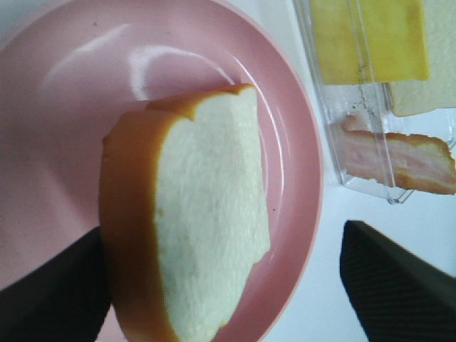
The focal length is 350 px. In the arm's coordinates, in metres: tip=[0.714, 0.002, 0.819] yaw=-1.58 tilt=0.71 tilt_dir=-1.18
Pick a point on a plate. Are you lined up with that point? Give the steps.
Plate: pixel (81, 63)
Spot straight below the gripper: (125, 201)
Offset right in the picture ≈ -0.021 m
Offset up in the picture ≈ 0.068 m
Picture right, in the arm's axes = (cos(yaw), sin(yaw)) = (cos(-1.58), sin(-1.58)) = (-0.009, -1.000)
Picture up, in the arm's axes = (-sin(yaw), cos(yaw)) = (1.000, -0.009)
Move = offset right · picture right + offset up · picture up = -0.021 · (-0.009, -1.000) + 0.068 · (1.000, -0.009) = (0.068, 0.020) m
New position = tip + move = (0.714, 0.002) + (0.068, 0.020) = (0.782, 0.022) m
Distance to move = √(0.068² + 0.020²) = 0.071 m
Lined up (within 0.02 m)? 0.071 ≥ 0.02, so no
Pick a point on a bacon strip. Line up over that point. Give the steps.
Bacon strip: pixel (422, 160)
Spot straight below the gripper: (125, 201)
Offset right in the picture ≈ 0.176 m
Offset up in the picture ≈ 0.019 m
Picture right, in the arm's axes = (cos(yaw), sin(yaw)) = (cos(-1.58), sin(-1.58)) = (-0.009, -1.000)
Picture up, in the arm's axes = (-sin(yaw), cos(yaw)) = (1.000, -0.009)
Move = offset right · picture right + offset up · picture up = 0.176 · (-0.009, -1.000) + 0.019 · (1.000, -0.009) = (0.017, -0.176) m
New position = tip + move = (0.714, 0.002) + (0.017, -0.176) = (0.731, -0.174) m
Distance to move = √(0.017² + (-0.176)²) = 0.177 m
Lined up to begin with (within 0.02 m)? 0.177 ≥ 0.02, so no
